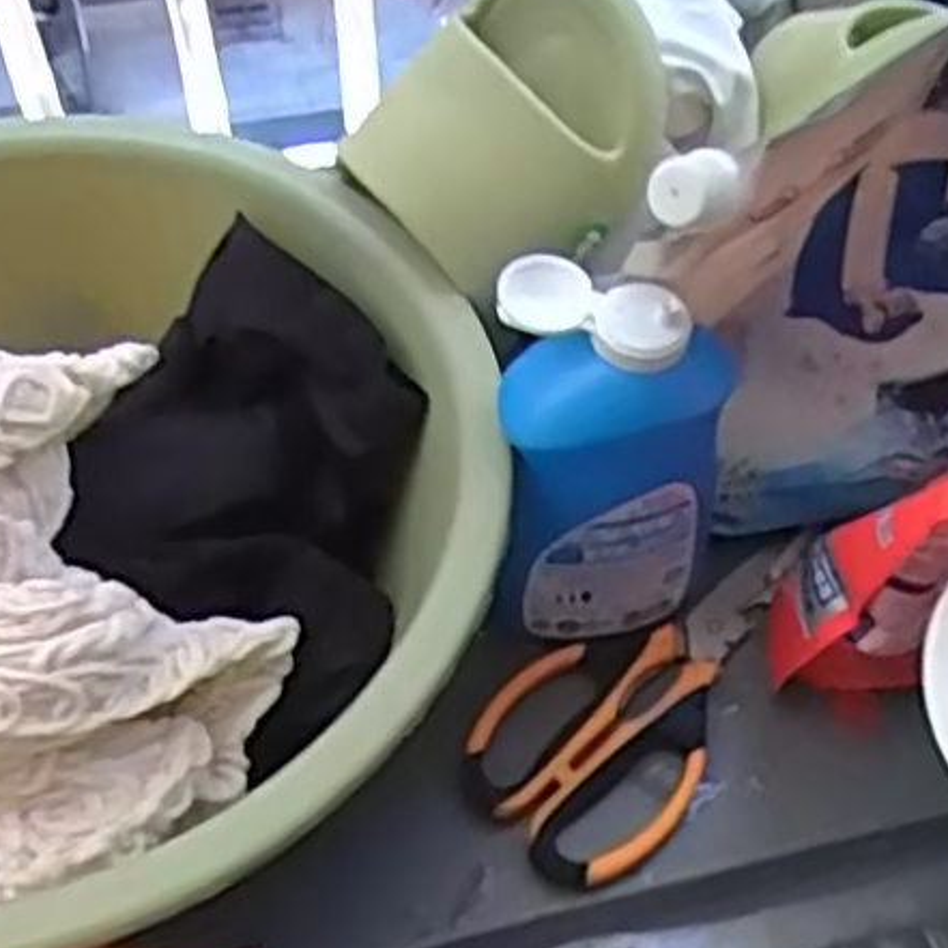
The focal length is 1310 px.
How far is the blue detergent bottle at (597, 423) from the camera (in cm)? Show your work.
Opposite edges: (566, 257), (561, 641)
Physical span across the view ~ 14.8 cm
Span in pixels = sqrt((566 - 561)**2 + (641 - 257)**2) = 384 px
Depth = focal length * physical span / span in pixels = 1310 * 14.8 / 384 = 50.5 cm
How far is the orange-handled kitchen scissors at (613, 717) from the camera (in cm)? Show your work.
Opposite edges: (515, 824), (806, 533)
Physical span across the view ~ 17.2 cm
Span in pixels = sqrt((806 - 515)**2 + (824 - 533)**2) = 412 px
Depth = focal length * physical span / span in pixels = 1310 * 17.2 / 412 = 54.7 cm
